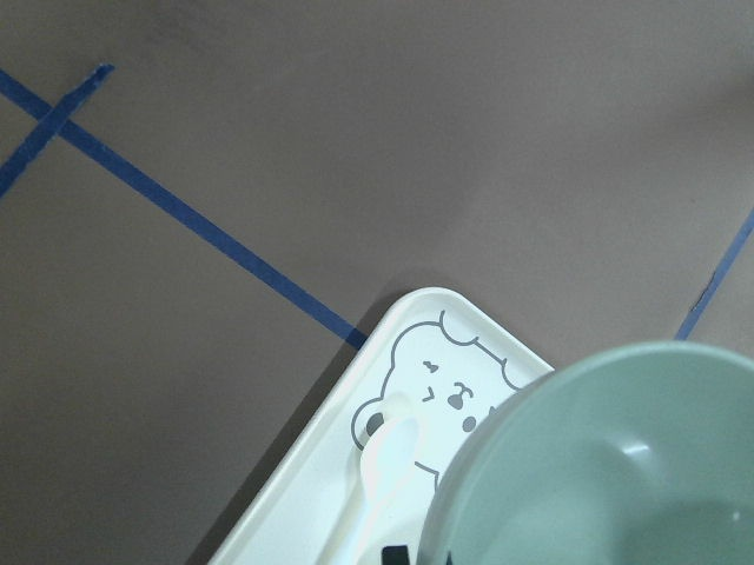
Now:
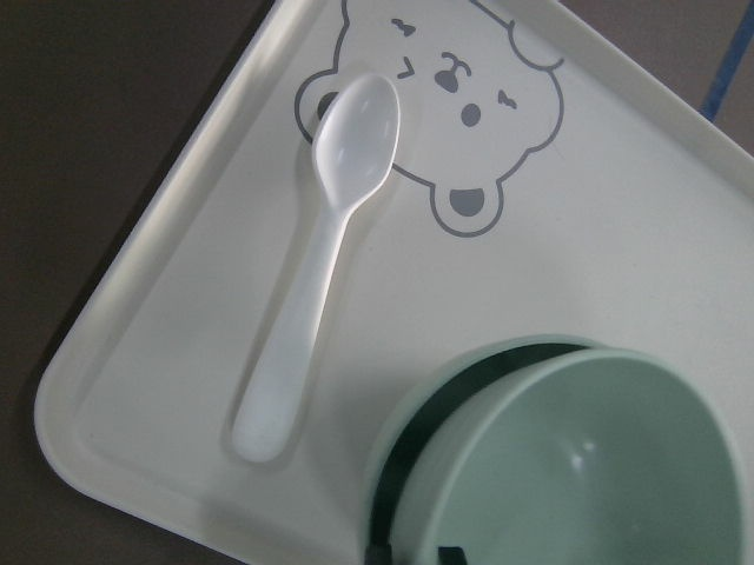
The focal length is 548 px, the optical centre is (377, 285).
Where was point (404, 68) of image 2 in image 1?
[427, 394]
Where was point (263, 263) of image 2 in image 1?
[318, 529]
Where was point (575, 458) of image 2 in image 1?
out of view
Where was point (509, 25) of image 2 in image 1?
[503, 361]
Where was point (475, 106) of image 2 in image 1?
[472, 418]
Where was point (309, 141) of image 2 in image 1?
[359, 448]
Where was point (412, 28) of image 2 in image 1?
[436, 367]
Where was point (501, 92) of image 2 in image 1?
[491, 407]
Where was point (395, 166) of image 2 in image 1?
[414, 463]
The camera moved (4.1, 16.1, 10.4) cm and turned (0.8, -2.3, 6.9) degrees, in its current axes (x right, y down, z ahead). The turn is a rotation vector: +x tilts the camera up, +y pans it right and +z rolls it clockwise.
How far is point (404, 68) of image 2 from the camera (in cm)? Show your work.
Same point in image 1: (427, 394)
Lens distortion: small
Without the rotation = (427, 394) rotated by (-0.8, 2.3, -6.9) degrees = (463, 394)
Disparity in y = 394 - 68 = 326 px
Pixels from centre = 394 - 285 = 109 px
Depth = (focal length · move down - pixels from centre · move ahead) / disparity = (548 · 16.1 - 109 · 10.4) / 326 = (8822.8 - 1133.6) / 326 = 7689.2 / 326 = 23.6 cm
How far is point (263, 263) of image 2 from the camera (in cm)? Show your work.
Same point in image 1: (318, 529)
Lens distortion: small
Without the rotation = (318, 529) rotated by (-0.8, 2.3, -6.9) degrees = (370, 542)
Disparity in y = 542 - 263 = 279 px
Pixels from centre = 542 - 285 = 257 px
Depth = (focal length · move down - pixels from centre · move ahead) / disparity = (548 · 16.1 - 257 · 10.4) / 279 = (8822.8 - 2672.8) / 279 = 6150 / 279 = 22.0 cm
